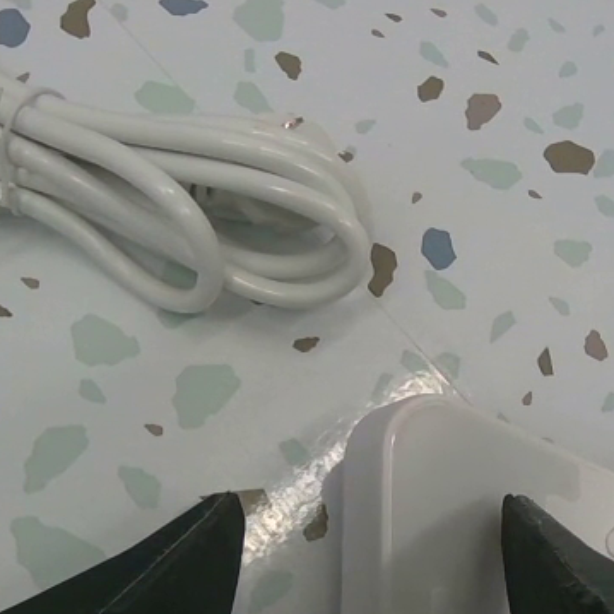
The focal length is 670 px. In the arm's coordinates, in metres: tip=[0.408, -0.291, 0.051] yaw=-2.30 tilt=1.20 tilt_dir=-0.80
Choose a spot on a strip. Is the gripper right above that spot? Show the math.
Strip: at (431, 582)
Going straight down, the gripper lands at: (369, 508)
Offset right in the image ~ 0.013 m
Offset up in the image ~ -0.016 m
Image right, in the arm's axes = (cos(yaw), sin(yaw)) = (cos(-2.30), sin(-2.30)) = (-0.666, -0.746)
Image up, in the arm's axes = (-sin(yaw), cos(yaw)) = (0.746, -0.666)
Move = offset right * image right + offset up * image up = 0.013 * (-0.666, -0.746) + (-0.016) * (0.746, -0.666) = (-0.021, 0.001) m
Goal = tip + move = (0.408, -0.291) + (-0.021, 0.001) = (0.387, -0.290) m
Distance to move = sqrt((-0.021)**2 + 0.001**2) = 0.021 m
Lined up (within 0.02 m)? 0.021 >= 0.02, so no
